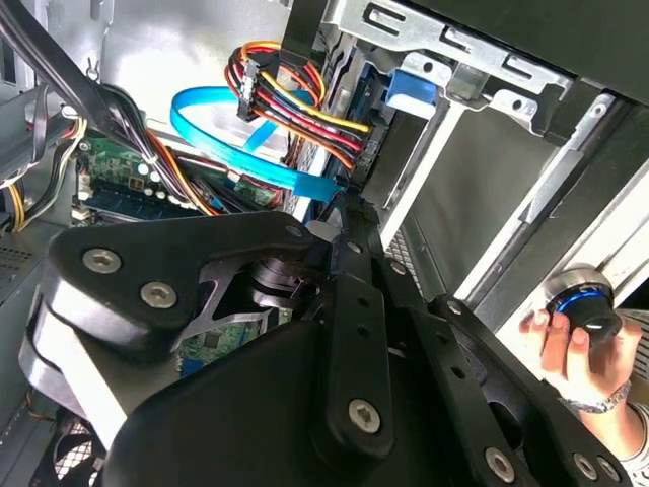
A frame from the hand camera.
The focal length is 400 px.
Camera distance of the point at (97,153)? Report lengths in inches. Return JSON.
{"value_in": 11.5}
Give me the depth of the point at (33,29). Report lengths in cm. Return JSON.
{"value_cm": 15.2}
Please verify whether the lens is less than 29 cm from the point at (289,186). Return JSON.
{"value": true}
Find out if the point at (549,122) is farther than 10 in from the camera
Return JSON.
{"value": false}
